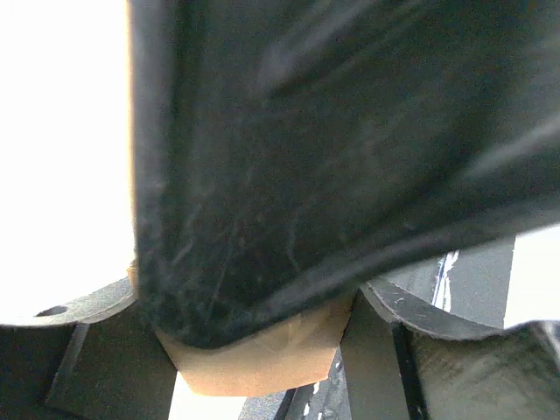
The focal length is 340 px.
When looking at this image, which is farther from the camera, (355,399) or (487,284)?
(487,284)

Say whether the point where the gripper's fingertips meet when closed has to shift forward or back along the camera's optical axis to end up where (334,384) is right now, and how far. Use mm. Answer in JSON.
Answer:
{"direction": "forward", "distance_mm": 57}

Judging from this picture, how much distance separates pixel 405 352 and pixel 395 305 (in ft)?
0.068

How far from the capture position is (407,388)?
2.47 inches

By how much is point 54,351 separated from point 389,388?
64 mm

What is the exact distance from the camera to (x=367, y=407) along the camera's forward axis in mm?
90

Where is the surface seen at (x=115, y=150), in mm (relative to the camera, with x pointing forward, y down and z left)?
(224, -41, 107)

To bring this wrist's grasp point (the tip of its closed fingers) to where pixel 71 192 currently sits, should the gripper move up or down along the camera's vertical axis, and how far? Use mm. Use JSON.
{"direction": "up", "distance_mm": 30}

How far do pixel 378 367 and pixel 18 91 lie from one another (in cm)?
26.9

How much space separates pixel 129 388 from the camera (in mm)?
82

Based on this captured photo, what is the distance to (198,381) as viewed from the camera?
0.429 feet

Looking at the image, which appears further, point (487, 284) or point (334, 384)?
point (487, 284)

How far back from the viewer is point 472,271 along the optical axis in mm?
249

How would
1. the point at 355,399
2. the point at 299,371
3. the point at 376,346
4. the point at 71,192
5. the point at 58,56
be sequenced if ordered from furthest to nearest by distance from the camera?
the point at 58,56 > the point at 71,192 > the point at 299,371 > the point at 355,399 > the point at 376,346

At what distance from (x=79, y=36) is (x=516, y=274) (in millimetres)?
370

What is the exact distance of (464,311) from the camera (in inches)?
9.31

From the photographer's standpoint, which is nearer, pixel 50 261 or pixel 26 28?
pixel 50 261

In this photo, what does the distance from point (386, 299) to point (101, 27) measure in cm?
28.0

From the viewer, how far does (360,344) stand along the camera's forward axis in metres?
0.098

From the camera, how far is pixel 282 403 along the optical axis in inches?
7.82

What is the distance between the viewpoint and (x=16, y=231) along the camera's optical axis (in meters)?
0.196

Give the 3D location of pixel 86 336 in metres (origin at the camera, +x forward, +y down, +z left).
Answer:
(0.064, 0.023, 0.036)

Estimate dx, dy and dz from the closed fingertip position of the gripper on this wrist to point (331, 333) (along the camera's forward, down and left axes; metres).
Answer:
(-0.029, 0.025, -0.024)

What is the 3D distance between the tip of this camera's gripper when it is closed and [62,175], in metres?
0.149

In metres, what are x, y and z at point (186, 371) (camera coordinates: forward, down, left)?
(0.123, 0.057, 0.033)

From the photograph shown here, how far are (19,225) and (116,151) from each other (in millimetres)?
70

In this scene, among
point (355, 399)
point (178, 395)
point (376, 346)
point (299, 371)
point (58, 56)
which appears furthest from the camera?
point (58, 56)
